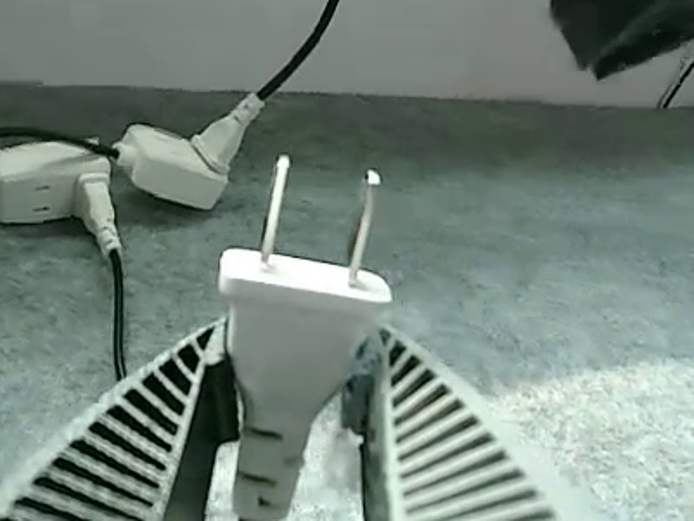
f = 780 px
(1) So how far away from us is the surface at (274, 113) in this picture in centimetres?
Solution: 49.3cm.
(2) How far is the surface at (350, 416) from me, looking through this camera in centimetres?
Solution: 11.8cm.
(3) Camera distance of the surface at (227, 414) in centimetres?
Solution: 11.7cm.
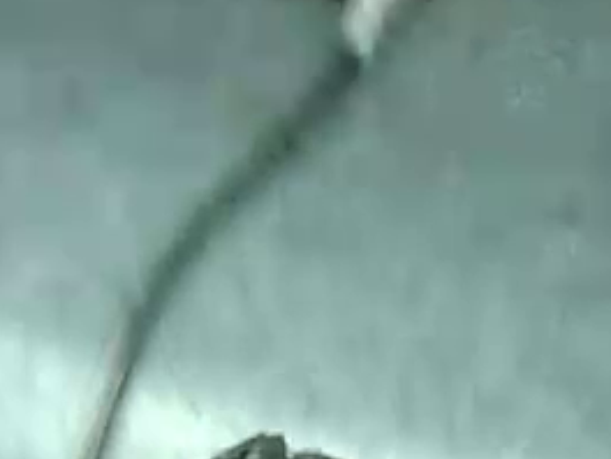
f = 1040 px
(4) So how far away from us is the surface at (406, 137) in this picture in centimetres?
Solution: 37.3cm.
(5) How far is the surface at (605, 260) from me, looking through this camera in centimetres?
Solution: 34.5cm.
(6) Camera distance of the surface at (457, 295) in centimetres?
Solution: 34.2cm.
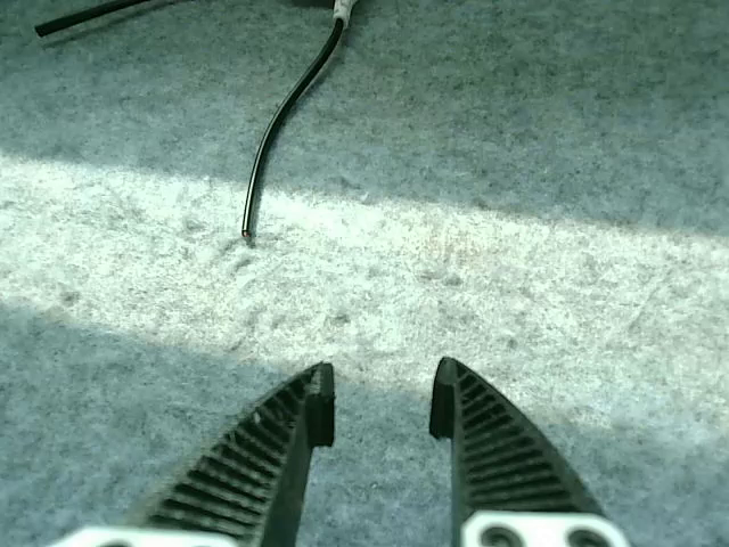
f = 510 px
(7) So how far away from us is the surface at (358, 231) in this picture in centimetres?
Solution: 19.5cm.
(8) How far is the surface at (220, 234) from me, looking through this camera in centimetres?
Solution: 19.8cm.
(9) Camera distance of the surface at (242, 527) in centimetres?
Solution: 8.0cm.
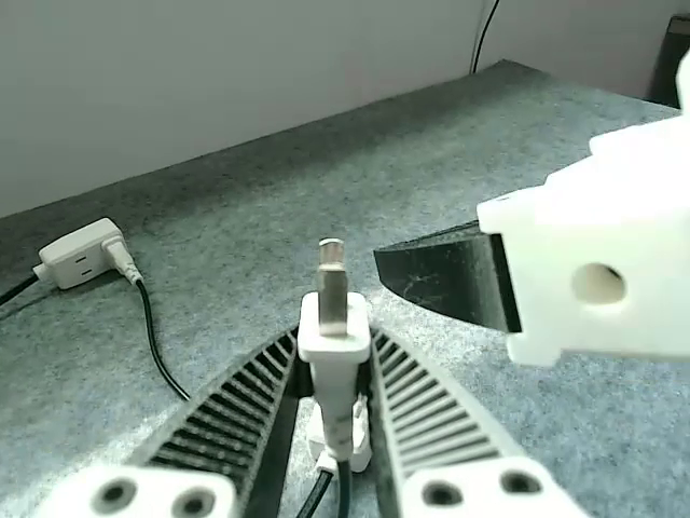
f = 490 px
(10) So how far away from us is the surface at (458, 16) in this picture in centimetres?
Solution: 62.4cm.
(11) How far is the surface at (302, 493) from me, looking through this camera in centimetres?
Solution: 21.1cm.
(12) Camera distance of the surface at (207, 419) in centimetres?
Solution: 9.2cm.
